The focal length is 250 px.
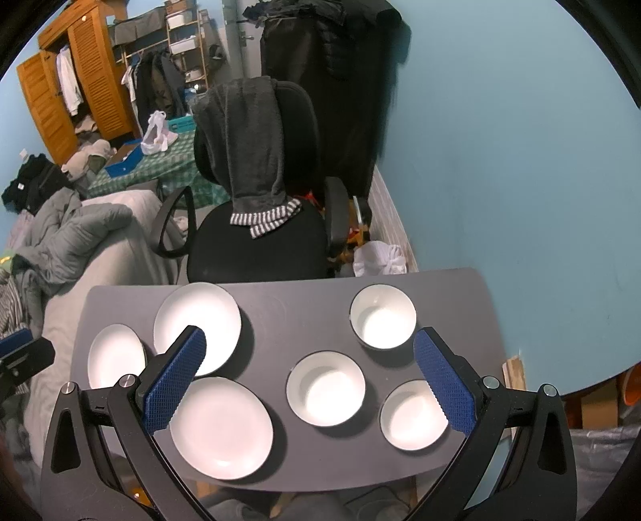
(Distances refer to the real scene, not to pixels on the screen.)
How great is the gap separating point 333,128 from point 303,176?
0.291 m

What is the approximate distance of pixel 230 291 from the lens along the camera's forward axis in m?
0.431

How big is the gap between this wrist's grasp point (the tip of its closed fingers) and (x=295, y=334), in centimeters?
27.6

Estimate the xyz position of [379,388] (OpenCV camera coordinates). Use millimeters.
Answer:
(108, 201, 342)

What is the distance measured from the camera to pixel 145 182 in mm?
1237

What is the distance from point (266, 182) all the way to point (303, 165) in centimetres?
14.0

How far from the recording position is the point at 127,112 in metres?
1.309

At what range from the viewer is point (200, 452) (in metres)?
0.265

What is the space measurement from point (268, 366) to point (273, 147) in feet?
2.051

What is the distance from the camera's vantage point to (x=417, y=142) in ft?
2.123

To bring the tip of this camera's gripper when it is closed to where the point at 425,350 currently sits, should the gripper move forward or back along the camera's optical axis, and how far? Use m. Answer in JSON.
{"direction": "back", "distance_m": 0.041}

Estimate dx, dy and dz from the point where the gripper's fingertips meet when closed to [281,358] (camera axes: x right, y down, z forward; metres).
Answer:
(-0.048, 0.119, 0.240)

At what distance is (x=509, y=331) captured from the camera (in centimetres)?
34.9

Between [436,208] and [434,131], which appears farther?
[436,208]

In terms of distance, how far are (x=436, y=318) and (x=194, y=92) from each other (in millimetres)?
2058

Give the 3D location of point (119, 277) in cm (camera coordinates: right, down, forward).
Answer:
(-76.6, 6.3, 76.5)

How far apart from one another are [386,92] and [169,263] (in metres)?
1.291

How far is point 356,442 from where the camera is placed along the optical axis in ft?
0.970

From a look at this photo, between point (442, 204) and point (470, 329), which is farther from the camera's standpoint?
point (442, 204)

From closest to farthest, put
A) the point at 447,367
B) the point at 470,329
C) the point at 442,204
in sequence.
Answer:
the point at 447,367
the point at 470,329
the point at 442,204

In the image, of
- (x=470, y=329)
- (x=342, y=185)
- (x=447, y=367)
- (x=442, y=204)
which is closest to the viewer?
(x=447, y=367)

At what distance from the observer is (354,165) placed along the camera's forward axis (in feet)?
3.488

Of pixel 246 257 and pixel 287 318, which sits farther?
pixel 246 257

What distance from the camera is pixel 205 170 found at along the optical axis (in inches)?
29.05

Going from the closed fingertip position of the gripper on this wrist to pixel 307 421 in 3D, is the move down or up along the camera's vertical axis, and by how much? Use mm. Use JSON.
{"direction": "down", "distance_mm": 176}

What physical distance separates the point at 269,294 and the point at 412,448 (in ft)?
1.136

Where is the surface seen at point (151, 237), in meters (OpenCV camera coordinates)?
(-0.454, -0.070, 0.591)
